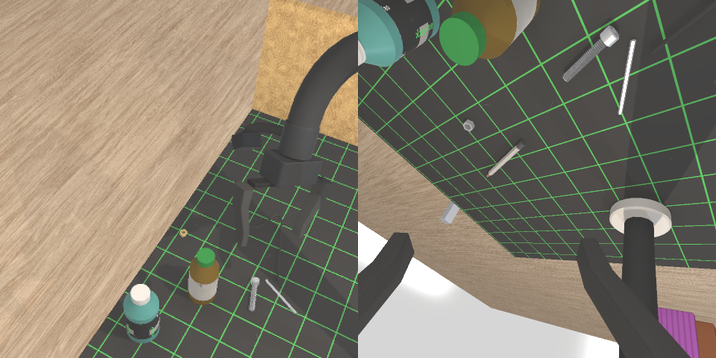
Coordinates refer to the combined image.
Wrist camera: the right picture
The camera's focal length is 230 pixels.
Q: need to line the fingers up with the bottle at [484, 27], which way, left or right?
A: The bottle at [484, 27]? left.
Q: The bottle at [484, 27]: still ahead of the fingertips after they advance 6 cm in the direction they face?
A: yes
